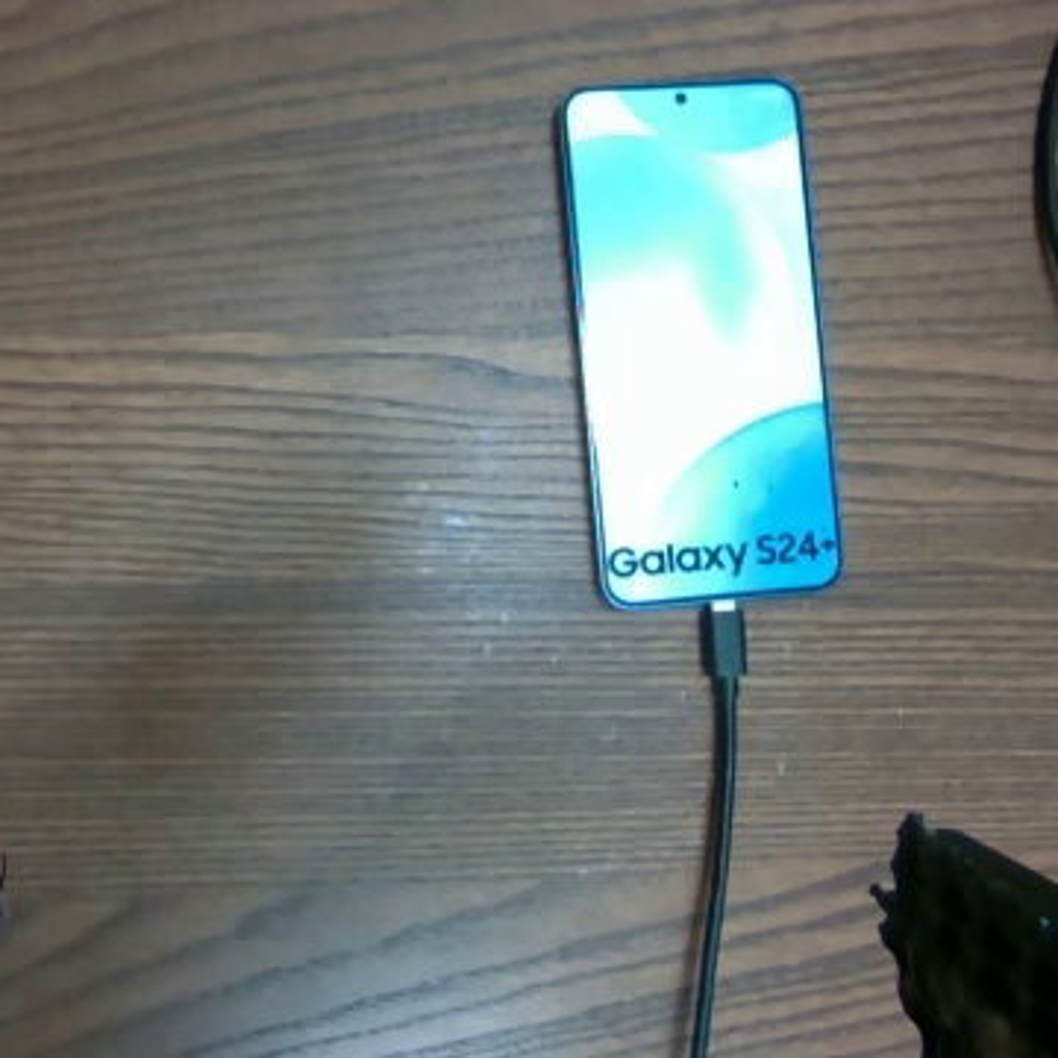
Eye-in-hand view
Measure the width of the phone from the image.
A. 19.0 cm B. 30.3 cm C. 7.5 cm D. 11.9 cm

C. 7.5 cm

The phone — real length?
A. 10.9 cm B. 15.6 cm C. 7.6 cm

B. 15.6 cm

